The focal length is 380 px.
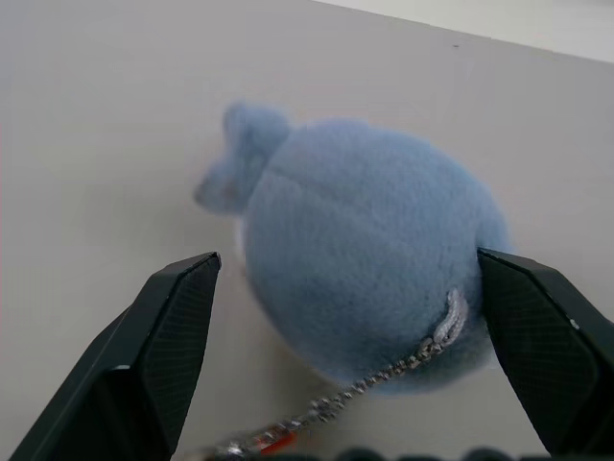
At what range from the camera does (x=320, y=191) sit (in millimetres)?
92

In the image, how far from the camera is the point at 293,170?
96 millimetres

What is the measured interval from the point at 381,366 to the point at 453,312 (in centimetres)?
2.1

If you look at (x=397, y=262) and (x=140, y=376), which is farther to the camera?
(x=397, y=262)

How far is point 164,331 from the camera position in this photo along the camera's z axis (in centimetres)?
6.8

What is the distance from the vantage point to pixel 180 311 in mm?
76

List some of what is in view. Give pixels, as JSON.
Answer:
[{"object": "zipper chain", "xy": [362, 386]}]

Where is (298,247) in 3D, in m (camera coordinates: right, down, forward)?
(-0.001, 0.004, 0.091)

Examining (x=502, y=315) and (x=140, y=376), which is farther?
(x=502, y=315)

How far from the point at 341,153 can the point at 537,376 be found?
65 millimetres

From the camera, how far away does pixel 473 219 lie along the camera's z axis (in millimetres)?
95

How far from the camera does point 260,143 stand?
107mm

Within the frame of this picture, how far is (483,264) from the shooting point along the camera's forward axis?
8.9 cm

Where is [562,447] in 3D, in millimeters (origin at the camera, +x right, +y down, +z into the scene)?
(47, 39, 67)

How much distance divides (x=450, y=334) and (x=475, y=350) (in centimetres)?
1.1

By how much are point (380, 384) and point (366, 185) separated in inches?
1.87

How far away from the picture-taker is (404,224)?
0.09 metres
